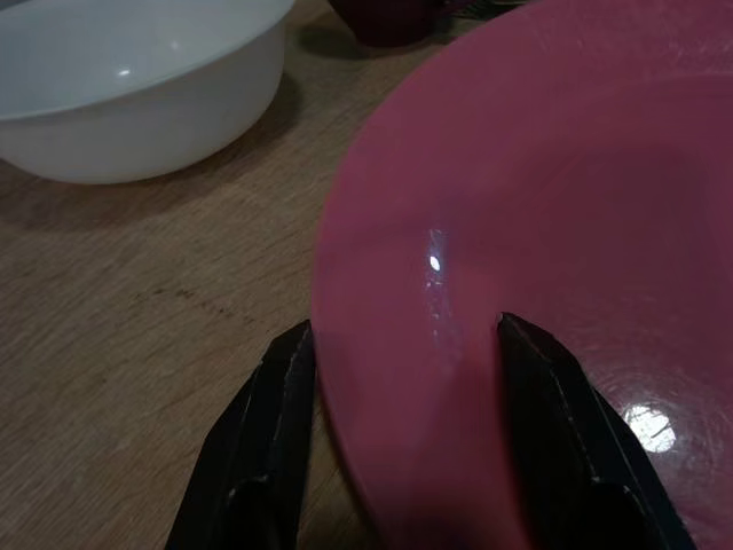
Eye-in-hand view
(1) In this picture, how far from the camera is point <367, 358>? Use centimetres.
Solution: 10.1 cm.
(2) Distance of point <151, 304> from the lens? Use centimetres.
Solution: 14.3 cm.
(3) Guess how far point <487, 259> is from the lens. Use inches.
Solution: 4.9 in.
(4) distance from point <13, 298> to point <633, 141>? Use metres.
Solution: 0.203 m.
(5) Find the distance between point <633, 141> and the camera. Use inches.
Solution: 5.3 in.
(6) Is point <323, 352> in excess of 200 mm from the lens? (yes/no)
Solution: No.
